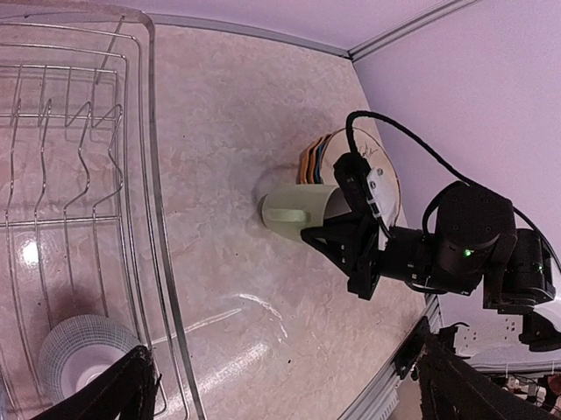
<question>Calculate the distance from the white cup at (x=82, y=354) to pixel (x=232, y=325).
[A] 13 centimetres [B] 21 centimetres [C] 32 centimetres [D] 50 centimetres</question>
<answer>[B] 21 centimetres</answer>
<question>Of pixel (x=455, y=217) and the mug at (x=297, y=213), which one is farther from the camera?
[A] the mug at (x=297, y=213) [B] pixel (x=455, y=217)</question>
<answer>[A] the mug at (x=297, y=213)</answer>
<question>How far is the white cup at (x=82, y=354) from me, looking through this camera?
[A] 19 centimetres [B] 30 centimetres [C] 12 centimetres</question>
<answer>[A] 19 centimetres</answer>
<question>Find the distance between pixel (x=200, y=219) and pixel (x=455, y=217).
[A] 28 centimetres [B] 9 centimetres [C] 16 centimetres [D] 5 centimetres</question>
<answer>[A] 28 centimetres</answer>
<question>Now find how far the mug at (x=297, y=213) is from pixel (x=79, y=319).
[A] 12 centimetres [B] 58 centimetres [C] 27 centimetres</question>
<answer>[C] 27 centimetres</answer>
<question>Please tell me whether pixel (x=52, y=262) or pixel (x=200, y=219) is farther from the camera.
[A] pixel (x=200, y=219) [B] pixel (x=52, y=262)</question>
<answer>[A] pixel (x=200, y=219)</answer>
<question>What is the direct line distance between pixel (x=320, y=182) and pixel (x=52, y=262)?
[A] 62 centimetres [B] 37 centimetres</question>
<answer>[B] 37 centimetres</answer>
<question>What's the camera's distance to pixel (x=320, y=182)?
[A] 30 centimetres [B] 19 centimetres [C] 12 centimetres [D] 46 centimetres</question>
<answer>[D] 46 centimetres</answer>
